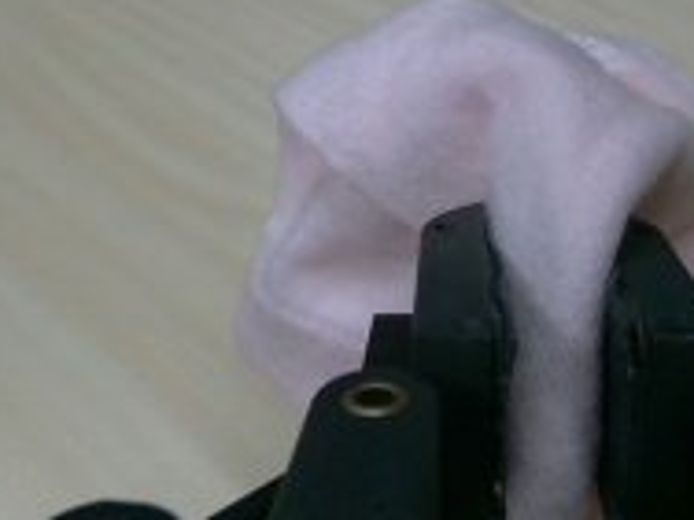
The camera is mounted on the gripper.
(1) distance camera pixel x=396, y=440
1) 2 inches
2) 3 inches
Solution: 2) 3 inches
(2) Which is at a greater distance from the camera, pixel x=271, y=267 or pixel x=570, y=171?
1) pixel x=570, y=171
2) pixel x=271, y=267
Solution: 2) pixel x=271, y=267
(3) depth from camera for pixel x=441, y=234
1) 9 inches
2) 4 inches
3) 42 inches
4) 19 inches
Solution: 2) 4 inches
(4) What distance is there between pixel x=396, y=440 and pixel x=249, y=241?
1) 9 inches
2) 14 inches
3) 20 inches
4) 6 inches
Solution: 4) 6 inches
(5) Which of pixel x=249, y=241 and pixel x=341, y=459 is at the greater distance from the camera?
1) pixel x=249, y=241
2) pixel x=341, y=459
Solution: 1) pixel x=249, y=241
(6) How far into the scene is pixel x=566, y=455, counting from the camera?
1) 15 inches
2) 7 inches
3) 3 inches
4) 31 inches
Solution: 3) 3 inches
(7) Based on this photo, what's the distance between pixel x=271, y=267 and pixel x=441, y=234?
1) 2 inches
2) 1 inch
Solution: 1) 2 inches
